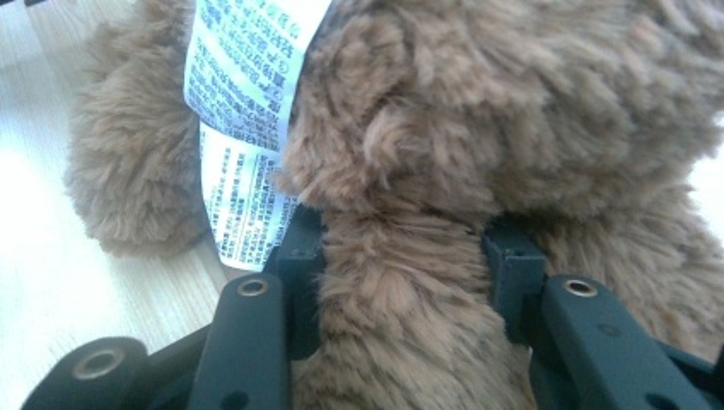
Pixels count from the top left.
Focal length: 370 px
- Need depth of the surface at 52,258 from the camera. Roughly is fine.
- About 6 inches.
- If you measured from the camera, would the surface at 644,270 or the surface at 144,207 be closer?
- The surface at 644,270.
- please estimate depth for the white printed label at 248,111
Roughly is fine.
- About 3 inches.
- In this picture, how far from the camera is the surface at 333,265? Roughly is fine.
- About 3 inches.
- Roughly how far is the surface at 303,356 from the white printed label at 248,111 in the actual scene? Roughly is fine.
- About 2 inches.
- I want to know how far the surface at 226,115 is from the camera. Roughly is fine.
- About 3 inches.
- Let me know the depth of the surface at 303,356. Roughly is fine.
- About 3 inches.
